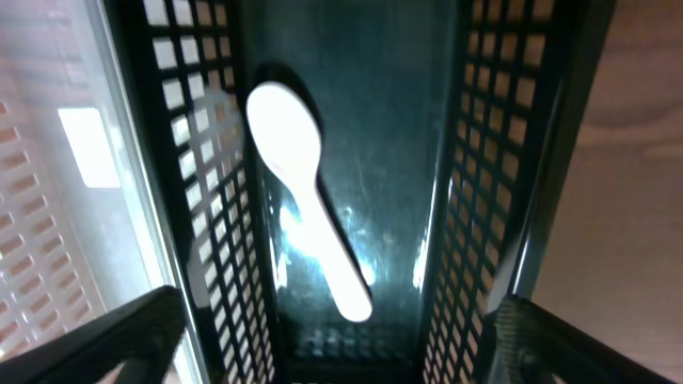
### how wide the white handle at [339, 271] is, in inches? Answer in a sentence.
The white handle at [339, 271] has a width of 0.7 in.

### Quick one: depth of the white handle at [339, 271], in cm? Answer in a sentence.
In camera coordinates, the white handle at [339, 271] has a depth of 21.5 cm.

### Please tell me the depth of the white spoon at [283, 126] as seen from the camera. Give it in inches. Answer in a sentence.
The estimated depth of the white spoon at [283, 126] from the camera is 7.0 in.

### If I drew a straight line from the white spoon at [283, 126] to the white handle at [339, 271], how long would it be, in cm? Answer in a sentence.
A string stretched from the white spoon at [283, 126] to the white handle at [339, 271] would measure 9.6 cm.

